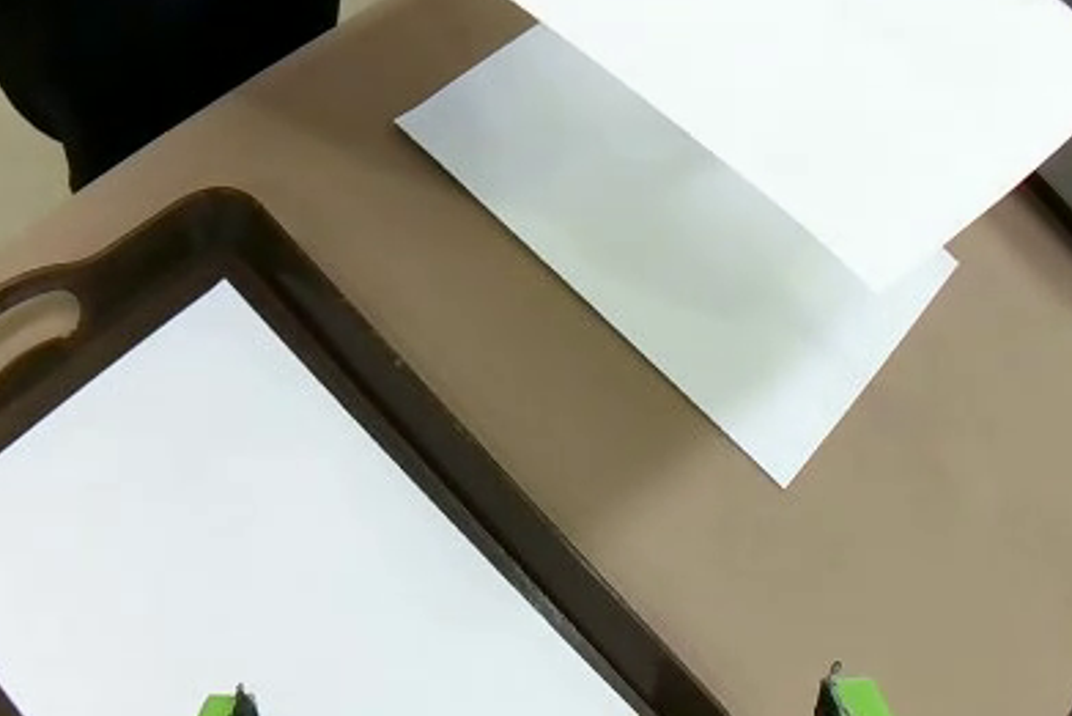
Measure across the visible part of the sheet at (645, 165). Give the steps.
True span ≈ 29.2 cm
Edge pixels: (514, 42), (870, 376)
Span in pixels = √((870 - 514)² + (376 - 42)²) = 488 px
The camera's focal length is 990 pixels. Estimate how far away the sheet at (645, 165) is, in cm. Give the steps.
Distance from the camera = focal length × true span / span in pixels = 990 × 29.2 / 488 = 59.2 cm
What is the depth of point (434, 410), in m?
0.46
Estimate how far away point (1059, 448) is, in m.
0.56
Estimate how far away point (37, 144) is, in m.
1.47
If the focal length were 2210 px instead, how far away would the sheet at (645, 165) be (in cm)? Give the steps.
Distance from the camera = focal length × true span / span in pixels = 2210 × 29.2 / 488 = 132.2 cm
